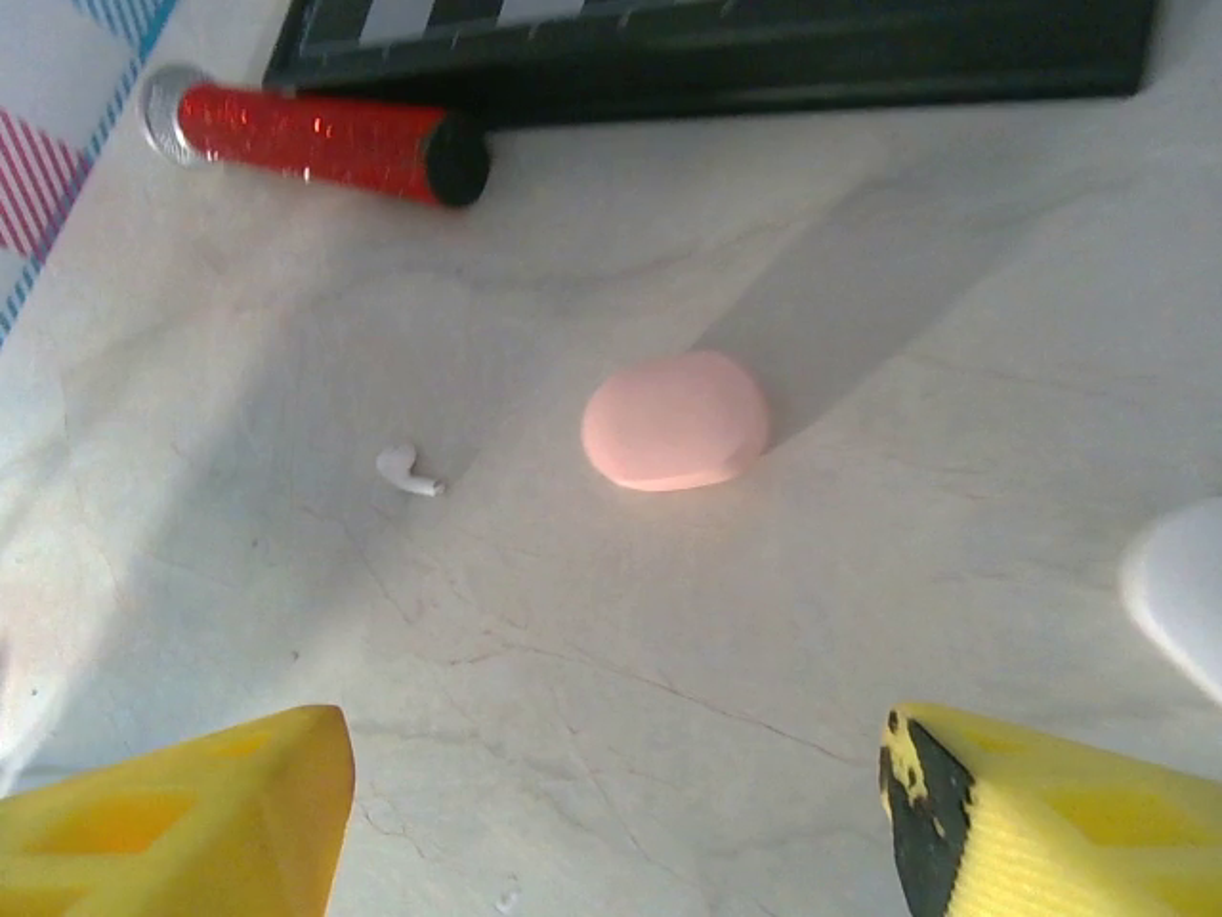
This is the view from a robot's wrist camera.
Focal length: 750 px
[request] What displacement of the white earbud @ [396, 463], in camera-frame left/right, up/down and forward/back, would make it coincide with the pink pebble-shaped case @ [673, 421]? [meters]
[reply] right: 0.11 m / up: 0.01 m / back: 0.08 m
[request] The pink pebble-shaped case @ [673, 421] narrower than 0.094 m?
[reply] yes
